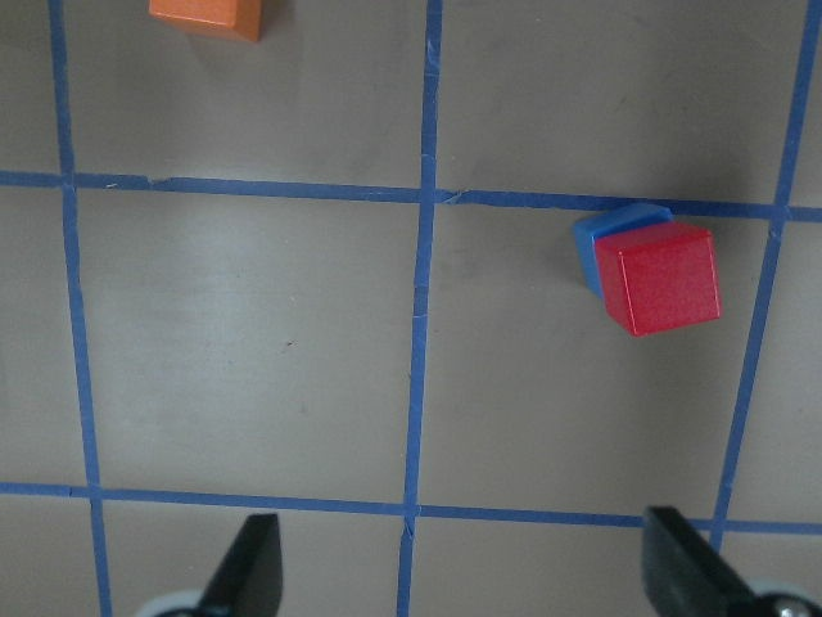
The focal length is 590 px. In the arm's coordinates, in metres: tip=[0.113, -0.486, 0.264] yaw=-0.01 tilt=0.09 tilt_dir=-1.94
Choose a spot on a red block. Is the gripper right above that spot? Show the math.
Red block: at (658, 269)
Going straight down, the gripper lands at: (443, 323)
Error right in the image ≈ 0.114 m
Error up in the image ≈ 0.048 m
Image right, in the arm's axes = (cos(yaw), sin(yaw)) = (cos(-0.01), sin(-0.01)) = (1.000, -0.010)
Image up, in the arm's axes = (-sin(yaw), cos(yaw)) = (0.010, 1.000)
Move = error right × image right + error up × image up = 0.114 × (1.000, -0.010) + 0.048 × (0.010, 1.000) = (0.114, 0.047) m
Target = tip + move = (0.113, -0.486) + (0.114, 0.047) = (0.227, -0.439) m
Length of the move = √(0.114² + 0.047²) = 0.123 m
Lined up (within 0.02 m)? 0.123 ≥ 0.02, so no
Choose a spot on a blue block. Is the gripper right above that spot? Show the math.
Blue block: at (637, 215)
Going straight down, the gripper lands at: (443, 323)
Error right in the image ≈ 0.119 m
Error up in the image ≈ 0.075 m
Image right, in the arm's axes = (cos(yaw), sin(yaw)) = (cos(-0.01), sin(-0.01)) = (1.000, -0.010)
Image up, in the arm's axes = (-sin(yaw), cos(yaw)) = (0.010, 1.000)
Move = error right × image right + error up × image up = 0.119 × (1.000, -0.010) + 0.075 × (0.010, 1.000) = (0.120, 0.074) m
Target = tip + move = (0.113, -0.486) + (0.120, 0.074) = (0.233, -0.412) m
Length of the move = √(0.120² + 0.074²) = 0.141 m
Lined up (within 0.02 m)? 0.141 ≥ 0.02, so no
